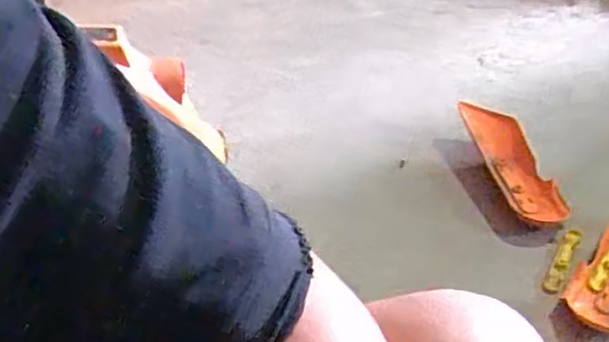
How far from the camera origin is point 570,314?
0.934 metres

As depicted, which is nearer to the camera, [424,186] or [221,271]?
[221,271]

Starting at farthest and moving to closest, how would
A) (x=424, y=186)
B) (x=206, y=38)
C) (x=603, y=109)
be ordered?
(x=206, y=38)
(x=603, y=109)
(x=424, y=186)

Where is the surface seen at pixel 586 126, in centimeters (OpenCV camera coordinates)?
(60.3, -9.4, 136.6)

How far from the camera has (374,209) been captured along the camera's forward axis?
1.162 meters

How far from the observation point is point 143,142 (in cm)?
20.2

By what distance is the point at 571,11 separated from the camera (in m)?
1.685

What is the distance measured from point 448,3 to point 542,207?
799mm

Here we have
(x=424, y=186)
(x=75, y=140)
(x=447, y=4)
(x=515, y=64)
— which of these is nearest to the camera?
(x=75, y=140)

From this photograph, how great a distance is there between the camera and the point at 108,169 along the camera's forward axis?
192 millimetres

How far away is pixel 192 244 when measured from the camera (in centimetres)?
20.3

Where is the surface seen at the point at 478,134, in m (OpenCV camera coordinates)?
(0.343, -0.072, 1.261)

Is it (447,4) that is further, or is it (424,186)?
(447,4)

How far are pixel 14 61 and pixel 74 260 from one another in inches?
2.47

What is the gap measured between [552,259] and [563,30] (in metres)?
0.836

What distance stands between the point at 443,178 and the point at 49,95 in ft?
3.345

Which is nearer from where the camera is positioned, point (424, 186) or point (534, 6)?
point (424, 186)

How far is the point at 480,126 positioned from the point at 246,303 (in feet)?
3.704

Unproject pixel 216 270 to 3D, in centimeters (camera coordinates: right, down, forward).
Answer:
(-2.8, 3.2, 20.4)

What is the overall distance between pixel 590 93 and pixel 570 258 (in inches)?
20.61

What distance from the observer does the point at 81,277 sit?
0.203 meters

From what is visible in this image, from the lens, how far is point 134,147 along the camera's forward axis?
19.9cm

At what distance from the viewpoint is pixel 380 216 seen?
1.138 m
